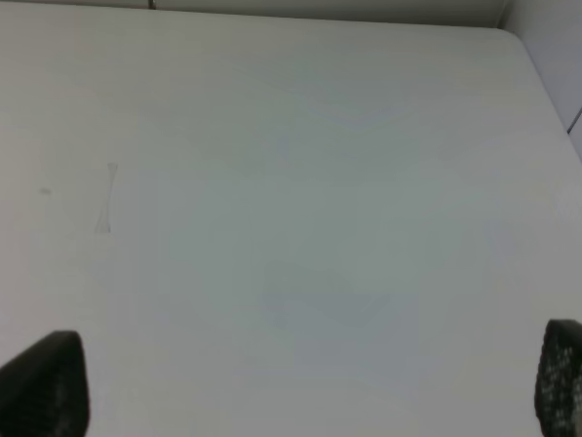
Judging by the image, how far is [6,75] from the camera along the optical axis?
0.569 m

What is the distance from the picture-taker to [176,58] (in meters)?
0.613

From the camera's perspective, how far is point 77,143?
0.521 m

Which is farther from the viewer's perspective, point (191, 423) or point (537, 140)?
point (537, 140)

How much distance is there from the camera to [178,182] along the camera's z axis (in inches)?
19.80

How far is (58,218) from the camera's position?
0.467 meters

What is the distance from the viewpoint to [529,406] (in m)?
0.398

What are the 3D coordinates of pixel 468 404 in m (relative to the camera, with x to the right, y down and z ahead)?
(0.118, 0.123, 0.396)

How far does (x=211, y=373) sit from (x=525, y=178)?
33.7 centimetres

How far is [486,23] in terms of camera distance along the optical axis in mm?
759

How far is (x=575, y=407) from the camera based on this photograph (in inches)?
3.94

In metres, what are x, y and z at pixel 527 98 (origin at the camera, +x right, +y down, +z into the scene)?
(0.249, -0.127, 0.626)

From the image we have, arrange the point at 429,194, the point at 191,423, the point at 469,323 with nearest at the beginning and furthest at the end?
the point at 191,423 < the point at 469,323 < the point at 429,194

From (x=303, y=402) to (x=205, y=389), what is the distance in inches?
2.53

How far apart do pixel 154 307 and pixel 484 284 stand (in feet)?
0.821

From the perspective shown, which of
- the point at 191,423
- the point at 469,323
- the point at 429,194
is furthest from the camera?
the point at 429,194

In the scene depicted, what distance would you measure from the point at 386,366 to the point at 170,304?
15.8 centimetres

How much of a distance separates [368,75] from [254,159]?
178mm

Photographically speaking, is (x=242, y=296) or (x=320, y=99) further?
(x=320, y=99)

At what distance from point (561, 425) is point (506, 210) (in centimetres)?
43.8

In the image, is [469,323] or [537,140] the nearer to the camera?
[469,323]

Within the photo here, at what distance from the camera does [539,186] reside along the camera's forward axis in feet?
1.773

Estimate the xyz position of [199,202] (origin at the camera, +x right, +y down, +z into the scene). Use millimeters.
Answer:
(-76, -13, 491)
